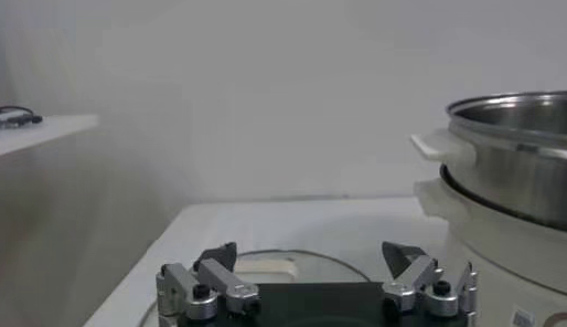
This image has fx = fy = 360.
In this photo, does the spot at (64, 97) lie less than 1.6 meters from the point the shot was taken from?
Yep
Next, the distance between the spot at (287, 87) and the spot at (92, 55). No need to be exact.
0.38 meters
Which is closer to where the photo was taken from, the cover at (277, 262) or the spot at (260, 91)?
The cover at (277, 262)
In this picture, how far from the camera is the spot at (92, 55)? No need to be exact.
0.70 meters
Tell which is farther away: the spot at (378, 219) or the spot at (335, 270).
The spot at (378, 219)
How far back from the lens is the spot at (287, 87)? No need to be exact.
0.69 meters
